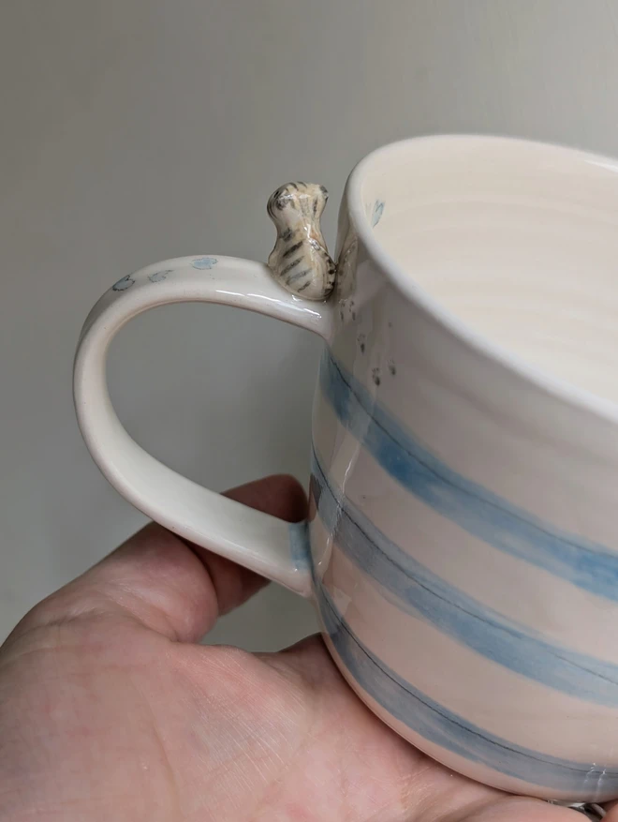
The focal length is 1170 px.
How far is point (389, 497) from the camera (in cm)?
20.8
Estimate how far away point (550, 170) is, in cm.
26.6
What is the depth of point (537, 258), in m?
0.283
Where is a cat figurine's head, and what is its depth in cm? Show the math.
Location: (297, 203)
Opposite edges: (268, 212), (328, 194)
Span in the image = sqrt((328 - 268)^2 + (212 - 194)^2) = 63 px
True span ≈ 1.2 cm
Distance = focal length * true span / span in the image = 1170 * 1.2 / 63 = 22.3 cm
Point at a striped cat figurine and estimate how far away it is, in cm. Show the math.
Location: (301, 241)
Opposite edges: (293, 183), (308, 299)
Span in the image = sqrt((308 - 293)^2 + (299 - 183)^2) = 117 px
True span ≈ 2.2 cm
Distance = focal length * true span / span in the image = 1170 * 2.2 / 117 = 22.0 cm
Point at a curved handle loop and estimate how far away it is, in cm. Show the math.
Location: (143, 468)
Opposite edges: (160, 262), (216, 552)
Span in the image = sqrt((216 - 160)^2 + (552 - 262)^2) = 295 px
True span ≈ 6.2 cm
Distance = focal length * true span / span in the image = 1170 * 6.2 / 295 = 24.6 cm
